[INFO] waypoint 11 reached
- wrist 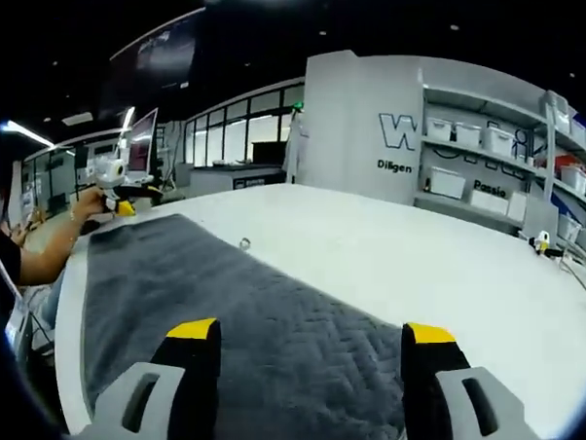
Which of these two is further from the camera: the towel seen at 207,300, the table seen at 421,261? The farther one is the table.
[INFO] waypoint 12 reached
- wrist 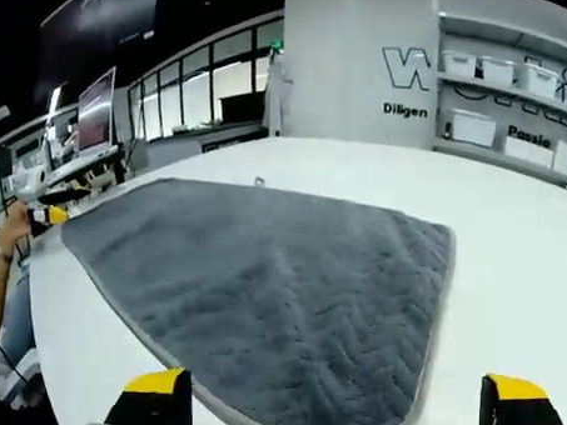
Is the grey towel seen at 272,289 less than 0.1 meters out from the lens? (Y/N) N
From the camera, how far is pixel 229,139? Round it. About 2.66 meters.
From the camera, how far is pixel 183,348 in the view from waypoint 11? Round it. The camera is 0.07 meters from pixel 183,348 in the view from waypoint 11.
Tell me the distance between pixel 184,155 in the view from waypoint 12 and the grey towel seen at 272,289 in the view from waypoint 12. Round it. I'd say 2.66 meters.
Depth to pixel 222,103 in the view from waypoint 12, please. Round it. It's roughly 4.23 meters from the lens.
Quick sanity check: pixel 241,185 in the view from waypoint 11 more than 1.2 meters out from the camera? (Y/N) Y
